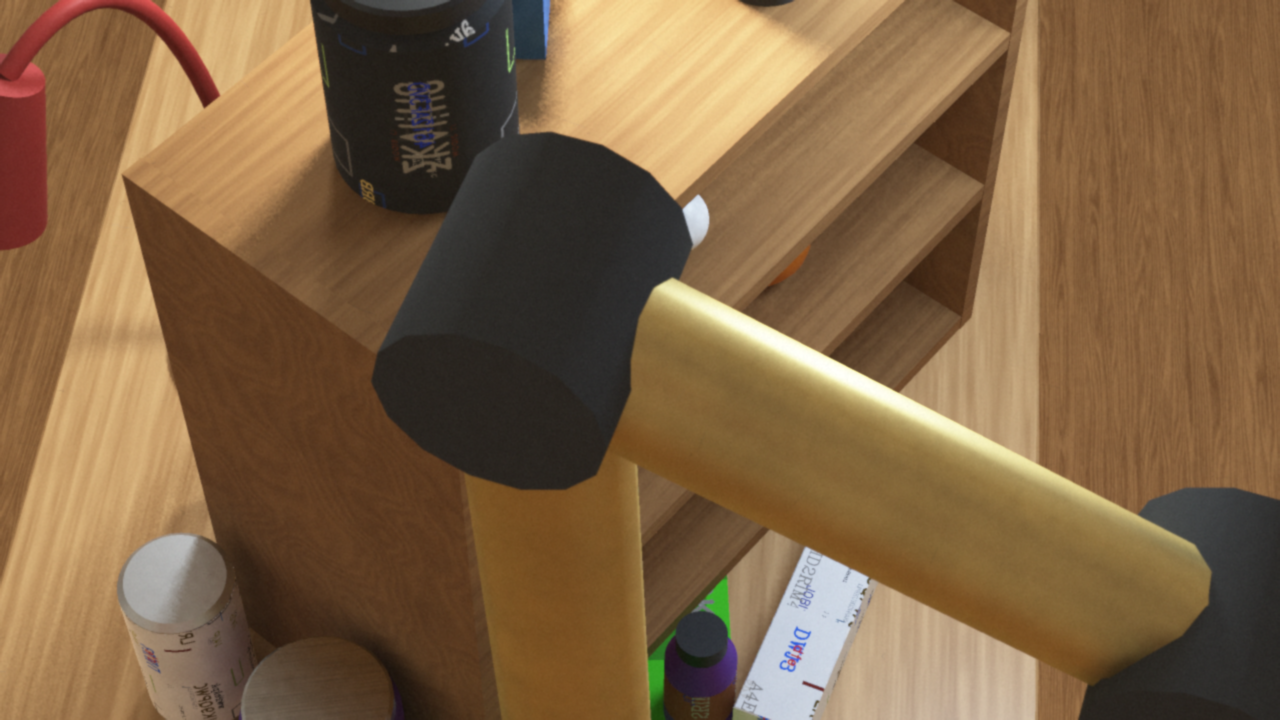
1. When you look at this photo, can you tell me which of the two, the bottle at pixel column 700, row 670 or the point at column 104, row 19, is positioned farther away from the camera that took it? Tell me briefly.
The point at column 104, row 19 is further.
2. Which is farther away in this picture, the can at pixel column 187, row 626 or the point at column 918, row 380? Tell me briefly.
The point at column 918, row 380 sits farther back.
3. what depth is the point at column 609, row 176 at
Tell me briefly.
The point at column 609, row 176 sits about 0.91 m away.
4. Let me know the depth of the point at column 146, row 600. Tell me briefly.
The camera is 1.40 m from the point at column 146, row 600.
